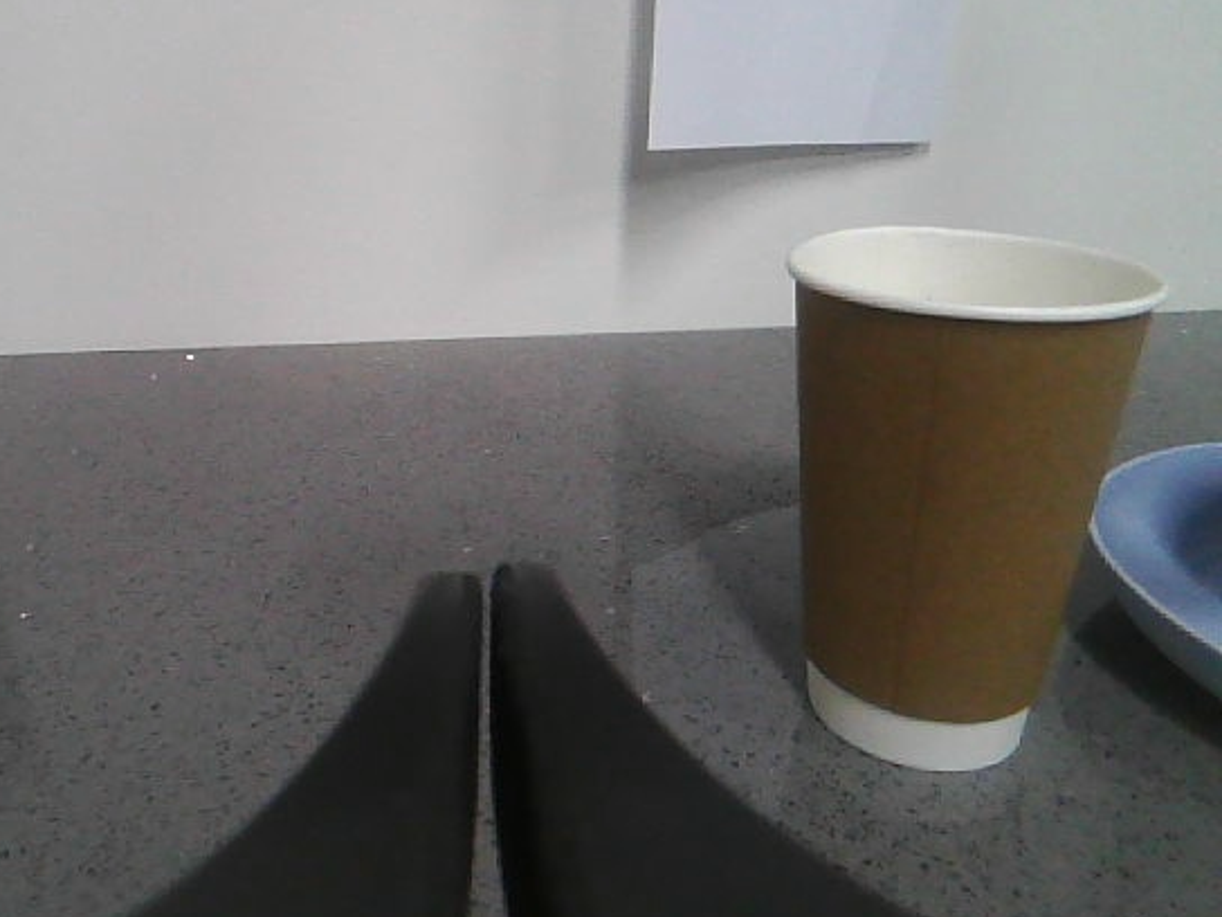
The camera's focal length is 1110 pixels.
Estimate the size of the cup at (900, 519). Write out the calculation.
Physical span ≈ 14.8 cm
Opposite edges: (834, 731), (990, 233)
Apparent span = √((990 - 834)² + (731 - 233)²) = 522 px
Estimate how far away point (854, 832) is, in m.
0.275
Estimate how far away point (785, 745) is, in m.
0.307
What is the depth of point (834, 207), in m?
0.690
